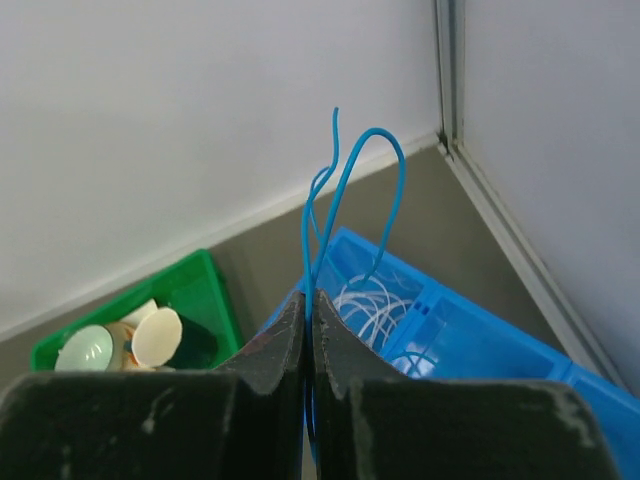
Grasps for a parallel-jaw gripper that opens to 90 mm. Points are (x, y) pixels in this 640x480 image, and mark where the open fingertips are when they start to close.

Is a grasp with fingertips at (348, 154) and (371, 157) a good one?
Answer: Yes

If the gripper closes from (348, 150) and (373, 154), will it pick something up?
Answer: Yes

